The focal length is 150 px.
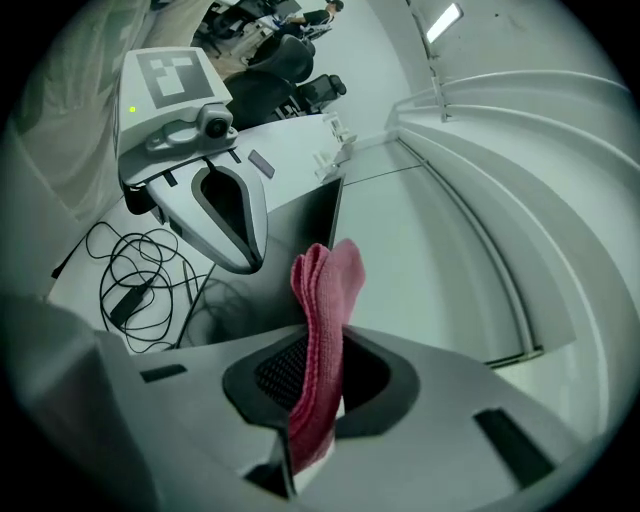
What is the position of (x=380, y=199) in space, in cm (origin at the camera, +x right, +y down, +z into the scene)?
(48.0, -45.0, 116.4)

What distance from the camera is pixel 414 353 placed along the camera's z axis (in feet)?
0.211

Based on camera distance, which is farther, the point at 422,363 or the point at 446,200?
the point at 446,200

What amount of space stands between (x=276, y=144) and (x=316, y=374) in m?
1.045

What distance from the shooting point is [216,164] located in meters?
0.103

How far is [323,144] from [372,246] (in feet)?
4.280

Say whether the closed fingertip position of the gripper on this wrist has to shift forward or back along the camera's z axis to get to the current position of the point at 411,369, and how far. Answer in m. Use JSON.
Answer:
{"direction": "back", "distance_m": 0.053}

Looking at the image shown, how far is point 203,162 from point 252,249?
0.089m

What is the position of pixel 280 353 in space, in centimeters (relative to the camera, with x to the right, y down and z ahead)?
(-2.2, 5.2, 6.9)

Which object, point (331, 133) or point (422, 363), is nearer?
point (422, 363)

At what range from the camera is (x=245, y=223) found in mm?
110

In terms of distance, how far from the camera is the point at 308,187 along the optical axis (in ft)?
3.437

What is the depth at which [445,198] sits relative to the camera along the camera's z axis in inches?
32.82

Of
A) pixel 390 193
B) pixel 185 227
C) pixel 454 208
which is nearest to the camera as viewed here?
pixel 185 227

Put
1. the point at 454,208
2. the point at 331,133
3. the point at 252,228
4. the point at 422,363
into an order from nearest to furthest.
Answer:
the point at 422,363
the point at 252,228
the point at 454,208
the point at 331,133

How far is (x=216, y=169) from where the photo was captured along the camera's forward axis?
0.102 metres

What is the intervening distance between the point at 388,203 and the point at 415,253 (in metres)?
0.545

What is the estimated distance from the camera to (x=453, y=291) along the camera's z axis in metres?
0.494

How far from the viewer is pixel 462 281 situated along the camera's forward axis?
49.6 centimetres

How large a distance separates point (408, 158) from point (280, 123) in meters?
1.501

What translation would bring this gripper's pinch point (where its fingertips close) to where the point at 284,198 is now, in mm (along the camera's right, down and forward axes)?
(-204, -362, 694)

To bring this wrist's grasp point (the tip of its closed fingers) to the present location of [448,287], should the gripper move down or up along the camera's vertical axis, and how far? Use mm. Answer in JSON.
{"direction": "down", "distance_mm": 87}

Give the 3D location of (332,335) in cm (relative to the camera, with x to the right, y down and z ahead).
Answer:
(0.7, 5.5, 9.4)

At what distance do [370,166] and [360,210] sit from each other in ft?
3.439

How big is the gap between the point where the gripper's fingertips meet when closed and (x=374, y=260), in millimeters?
750

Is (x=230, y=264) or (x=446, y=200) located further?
(x=446, y=200)

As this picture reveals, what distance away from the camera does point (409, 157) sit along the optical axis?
4.921 feet
